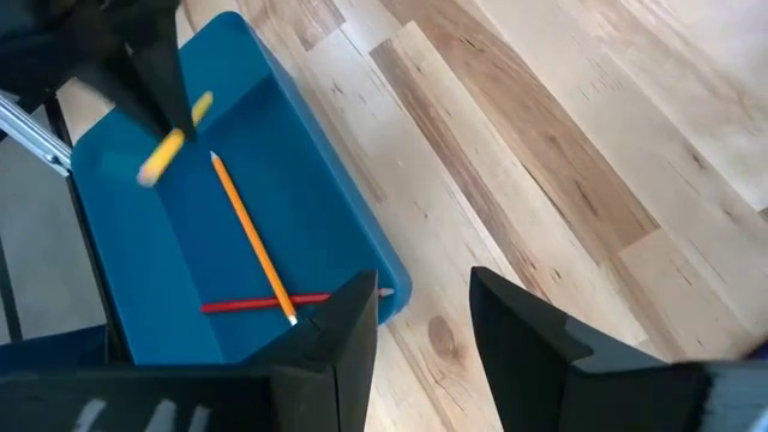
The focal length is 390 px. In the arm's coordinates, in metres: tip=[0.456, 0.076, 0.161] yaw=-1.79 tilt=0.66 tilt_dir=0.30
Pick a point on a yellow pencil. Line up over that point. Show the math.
Yellow pencil: at (279, 288)
Where the gripper would land: (494, 291)
Error right in the image ≈ -0.161 m
Error up in the image ≈ 0.002 m
Image right, in the arm's axes = (cos(yaw), sin(yaw)) = (cos(-1.79), sin(-1.79)) = (-0.217, -0.976)
Image up, in the arm's axes = (-sin(yaw), cos(yaw)) = (0.976, -0.217)
Move = error right × image right + error up × image up = -0.161 × (-0.217, -0.976) + 0.002 × (0.976, -0.217) = (0.037, 0.157) m
Goal = tip + move = (0.456, 0.076) + (0.037, 0.157) = (0.493, 0.233) m
Length of the move = √(0.037² + 0.157²) = 0.161 m
Already lined up (within 0.02 m)? 0.161 ≥ 0.02, so no
